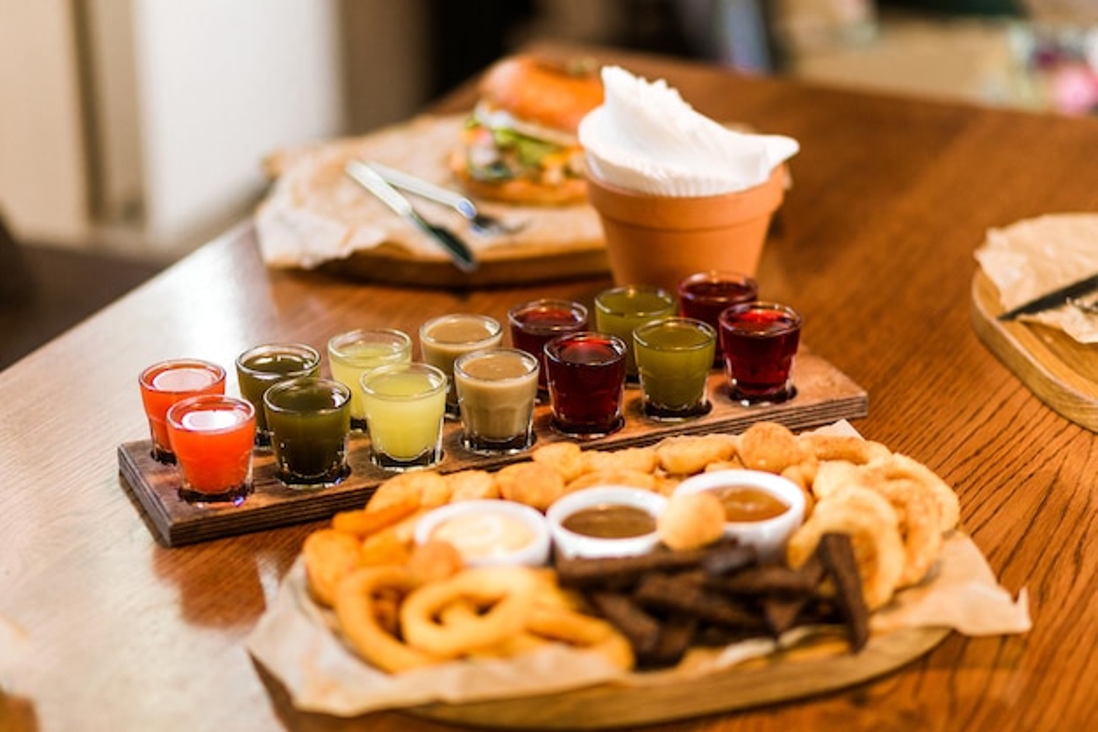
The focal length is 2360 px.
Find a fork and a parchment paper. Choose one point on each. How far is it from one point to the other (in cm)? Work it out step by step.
Fork: pixel (446, 200), depth ≈ 175.0 cm
Parchment paper: pixel (563, 669), depth ≈ 111.5 cm
Offset in the image plane ≈ 27.9 cm
Depth offset = 175.0 - 111.5 = 63.5 cm
Straight-line distance = √(offset in the image plane² + depth offset²) = √(27.9² + 63.5²) = 69.4 cm
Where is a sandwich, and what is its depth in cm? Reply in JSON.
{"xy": [528, 132], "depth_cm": 183.9}
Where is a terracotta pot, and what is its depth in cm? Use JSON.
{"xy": [684, 230], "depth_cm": 149.5}
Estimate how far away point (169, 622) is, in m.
1.196
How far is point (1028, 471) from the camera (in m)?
1.346
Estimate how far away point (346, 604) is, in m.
1.138
